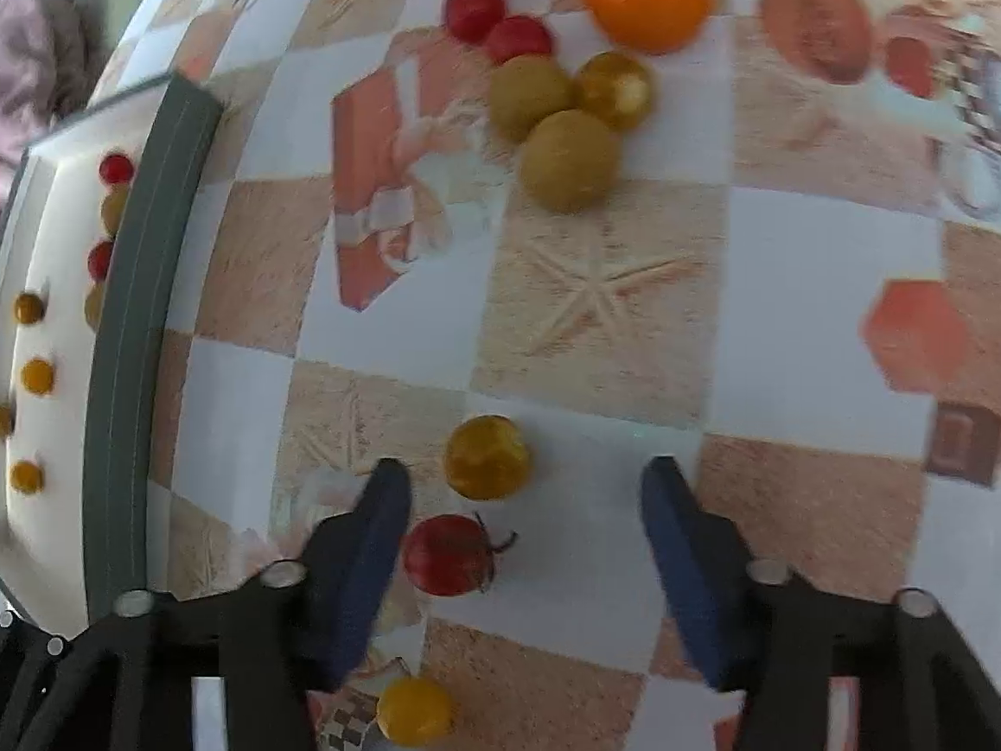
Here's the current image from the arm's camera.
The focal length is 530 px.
(1) Width across the yellow-brown round fruit located at (568, 169), please. Tell me briefly.
Solution: 2.4 cm
(2) the depth at the small round red tomato-like fruit located at (476, 6)? Tell me briefly.
Solution: Depth: 15.2 cm.
